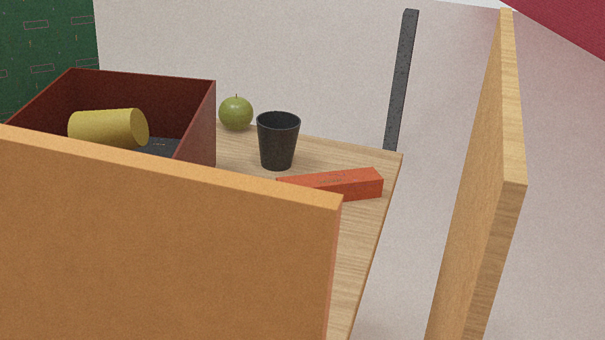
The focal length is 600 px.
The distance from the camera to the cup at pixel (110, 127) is 88.9 centimetres.
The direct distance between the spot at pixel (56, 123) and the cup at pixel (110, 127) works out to 19.0 centimetres.
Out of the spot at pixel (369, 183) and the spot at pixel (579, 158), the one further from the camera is the spot at pixel (579, 158).
